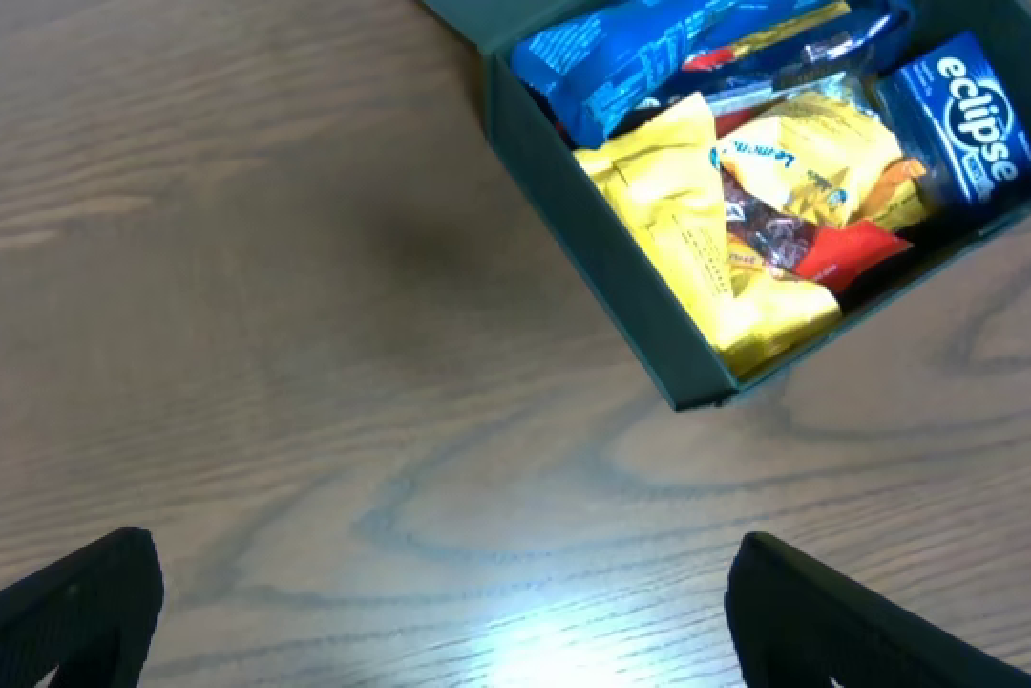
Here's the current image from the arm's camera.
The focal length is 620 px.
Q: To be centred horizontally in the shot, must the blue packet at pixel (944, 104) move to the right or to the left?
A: left
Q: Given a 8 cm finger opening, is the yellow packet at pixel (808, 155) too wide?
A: No.
